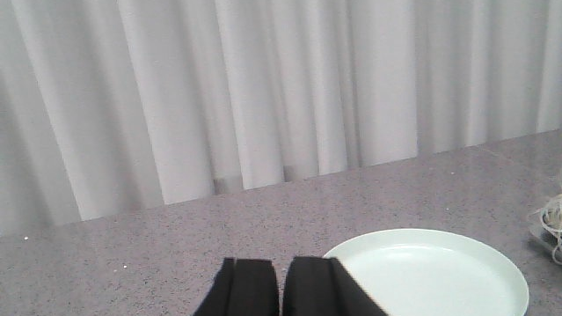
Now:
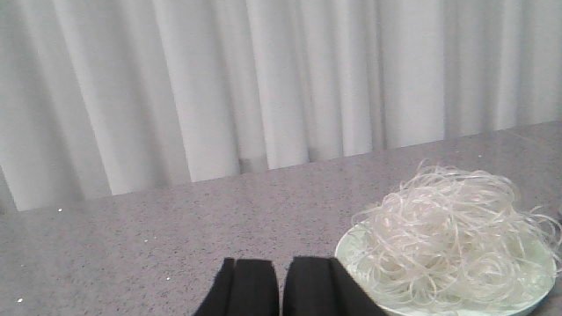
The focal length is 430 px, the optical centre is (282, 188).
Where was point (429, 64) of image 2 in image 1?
[400, 83]
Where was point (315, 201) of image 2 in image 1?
[290, 223]
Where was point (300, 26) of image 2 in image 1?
[271, 47]
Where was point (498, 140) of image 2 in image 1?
[470, 156]
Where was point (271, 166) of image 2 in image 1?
[246, 187]
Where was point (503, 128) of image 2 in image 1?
[474, 143]
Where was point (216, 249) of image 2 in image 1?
[189, 278]
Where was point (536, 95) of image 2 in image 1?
[505, 110]
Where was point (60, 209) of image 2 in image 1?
[26, 238]
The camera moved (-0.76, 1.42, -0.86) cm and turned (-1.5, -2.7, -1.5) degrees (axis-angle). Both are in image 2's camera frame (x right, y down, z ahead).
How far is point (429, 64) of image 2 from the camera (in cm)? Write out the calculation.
Same point in image 1: (400, 83)
Lens distortion: small
With the camera's turn undone = (400, 83) rotated by (1.5, 2.7, 1.5) degrees = (426, 73)
Parallax in y = 73 - 64 = 9 px, too small to triangulate
Depth ≈ 68.4 cm
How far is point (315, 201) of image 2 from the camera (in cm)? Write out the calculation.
Same point in image 1: (290, 223)
Lens distortion: small
With the camera's turn undone = (290, 223) rotated by (1.5, 2.7, 1.5) degrees = (309, 212)
Parallax in y = 212 - 201 = 11 px
Pixels from centre = 212 - 188 = 24 px
Depth = (focal length × move down - pixels from centre × move ahead) / parallax = (430 × 1.42 - 24 × (-0.86)) / 11 = (610.6 - (-20.64)) / 11 = 631.24 / 11 = 57.4 cm
